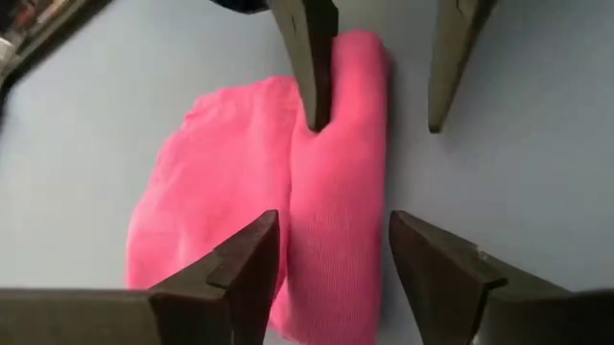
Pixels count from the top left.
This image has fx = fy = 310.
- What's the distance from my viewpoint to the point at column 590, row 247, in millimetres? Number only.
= 92
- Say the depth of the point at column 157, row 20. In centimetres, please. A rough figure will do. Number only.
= 29
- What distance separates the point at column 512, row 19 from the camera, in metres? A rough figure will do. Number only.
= 0.13
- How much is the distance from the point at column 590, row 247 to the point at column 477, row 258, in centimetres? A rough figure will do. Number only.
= 5
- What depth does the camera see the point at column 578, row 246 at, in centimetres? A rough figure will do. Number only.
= 9
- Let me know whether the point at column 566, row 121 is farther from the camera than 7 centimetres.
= Yes
